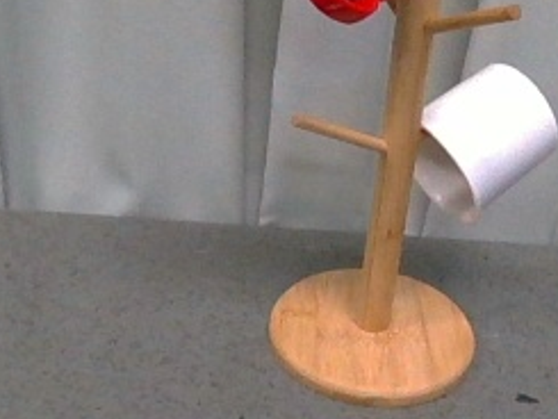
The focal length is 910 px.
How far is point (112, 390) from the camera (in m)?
0.54
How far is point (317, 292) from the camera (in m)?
0.61
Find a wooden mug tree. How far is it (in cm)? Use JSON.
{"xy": [363, 333], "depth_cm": 57.6}
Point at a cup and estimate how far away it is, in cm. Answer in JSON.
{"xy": [488, 128], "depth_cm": 50.1}
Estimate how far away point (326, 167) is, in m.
0.68
